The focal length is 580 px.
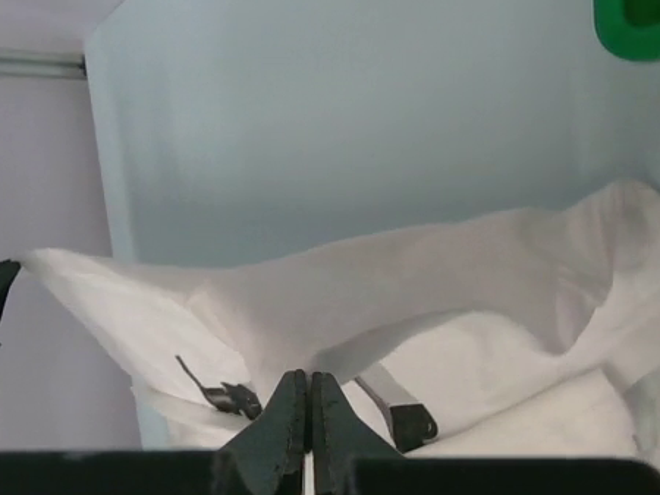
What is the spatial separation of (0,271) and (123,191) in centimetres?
21.5

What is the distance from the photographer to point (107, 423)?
919 mm

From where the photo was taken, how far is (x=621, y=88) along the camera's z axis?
314mm

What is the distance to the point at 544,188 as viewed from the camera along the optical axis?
1.137 ft

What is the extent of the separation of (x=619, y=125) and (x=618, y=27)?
72 mm

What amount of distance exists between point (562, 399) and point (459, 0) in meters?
0.254

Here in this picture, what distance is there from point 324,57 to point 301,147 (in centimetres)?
7.5

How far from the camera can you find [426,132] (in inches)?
16.01

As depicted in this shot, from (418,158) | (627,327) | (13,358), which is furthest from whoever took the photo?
(13,358)

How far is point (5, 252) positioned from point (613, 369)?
2.714ft

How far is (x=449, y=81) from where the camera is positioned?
0.390m

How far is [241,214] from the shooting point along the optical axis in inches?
22.69

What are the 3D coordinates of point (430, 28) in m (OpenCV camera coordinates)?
(0.064, -0.144, 0.398)

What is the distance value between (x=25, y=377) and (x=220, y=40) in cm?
59.9

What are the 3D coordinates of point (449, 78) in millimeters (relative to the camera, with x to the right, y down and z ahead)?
(75, -109, 390)

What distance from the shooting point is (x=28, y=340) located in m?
0.847

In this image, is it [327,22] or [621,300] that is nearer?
[621,300]

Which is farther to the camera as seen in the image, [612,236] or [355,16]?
[355,16]

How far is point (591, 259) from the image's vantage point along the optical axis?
309mm

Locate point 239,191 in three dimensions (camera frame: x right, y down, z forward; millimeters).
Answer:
(-94, -52, 575)

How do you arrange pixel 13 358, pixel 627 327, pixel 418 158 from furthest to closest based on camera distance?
pixel 13 358
pixel 418 158
pixel 627 327

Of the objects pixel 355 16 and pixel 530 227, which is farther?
pixel 355 16

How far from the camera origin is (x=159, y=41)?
66.2cm
